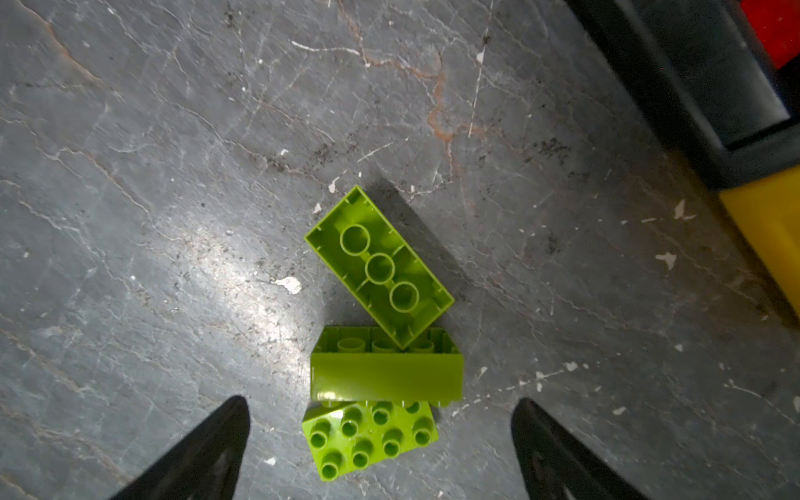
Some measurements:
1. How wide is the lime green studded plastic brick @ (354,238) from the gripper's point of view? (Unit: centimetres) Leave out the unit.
3.2
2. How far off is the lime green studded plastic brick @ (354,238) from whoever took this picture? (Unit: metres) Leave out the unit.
0.125
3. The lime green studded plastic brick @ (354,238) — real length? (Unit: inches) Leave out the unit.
2.5
